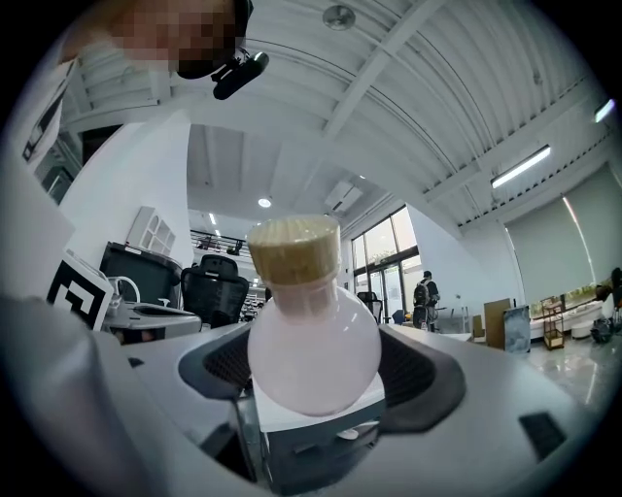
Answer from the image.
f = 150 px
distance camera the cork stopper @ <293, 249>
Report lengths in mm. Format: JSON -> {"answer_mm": 61}
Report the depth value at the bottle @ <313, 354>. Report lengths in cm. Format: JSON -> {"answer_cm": 7.0}
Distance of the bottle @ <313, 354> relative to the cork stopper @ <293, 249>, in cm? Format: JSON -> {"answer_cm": 5.8}
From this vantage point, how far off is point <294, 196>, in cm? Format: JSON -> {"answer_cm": 590.4}
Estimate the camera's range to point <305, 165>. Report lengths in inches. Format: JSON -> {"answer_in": 179.1}
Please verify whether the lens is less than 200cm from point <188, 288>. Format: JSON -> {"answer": true}
